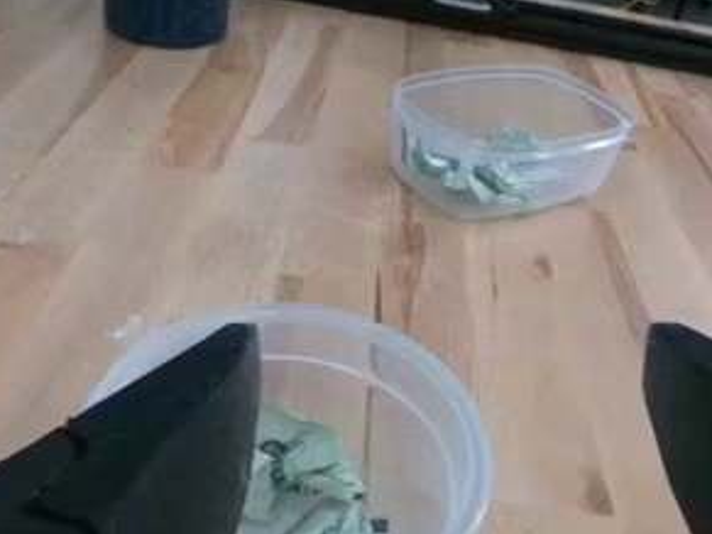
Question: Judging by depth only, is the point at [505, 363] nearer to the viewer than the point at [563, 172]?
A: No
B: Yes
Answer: B: Yes

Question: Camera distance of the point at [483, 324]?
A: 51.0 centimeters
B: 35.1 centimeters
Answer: B: 35.1 centimeters

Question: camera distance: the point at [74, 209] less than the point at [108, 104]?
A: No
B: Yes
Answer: B: Yes

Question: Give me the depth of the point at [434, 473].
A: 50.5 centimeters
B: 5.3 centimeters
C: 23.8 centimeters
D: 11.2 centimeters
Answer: C: 23.8 centimeters

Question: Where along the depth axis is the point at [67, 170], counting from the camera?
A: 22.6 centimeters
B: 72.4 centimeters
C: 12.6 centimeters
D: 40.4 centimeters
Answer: D: 40.4 centimeters

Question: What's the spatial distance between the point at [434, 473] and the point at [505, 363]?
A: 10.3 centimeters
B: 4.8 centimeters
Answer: A: 10.3 centimeters

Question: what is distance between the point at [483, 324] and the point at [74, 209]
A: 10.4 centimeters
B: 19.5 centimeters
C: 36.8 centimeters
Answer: B: 19.5 centimeters

